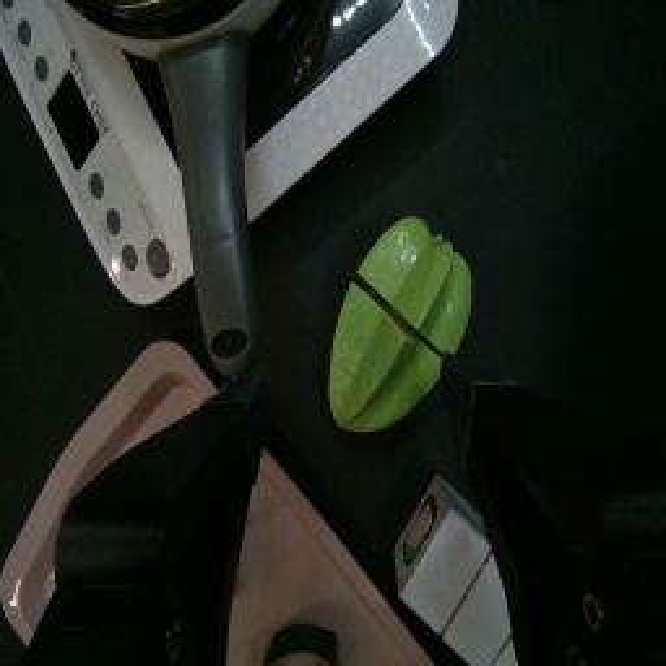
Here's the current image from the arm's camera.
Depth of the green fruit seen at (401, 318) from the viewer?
Around 15.9cm.
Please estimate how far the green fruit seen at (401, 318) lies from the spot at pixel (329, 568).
Best guess: 10.7cm.
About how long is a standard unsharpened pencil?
A standard unsharpened pencil is about 19 centimetres long, or roughly 7.5 inches.
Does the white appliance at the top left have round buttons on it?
Yes, it does.
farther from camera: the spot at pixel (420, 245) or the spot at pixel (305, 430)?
The spot at pixel (305, 430) is further.
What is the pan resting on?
The pan is resting on a white and black electric cooktop.
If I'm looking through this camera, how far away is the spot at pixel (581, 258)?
Its depth is about 19.0cm.
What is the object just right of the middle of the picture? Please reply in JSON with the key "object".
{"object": "green star fruit"}
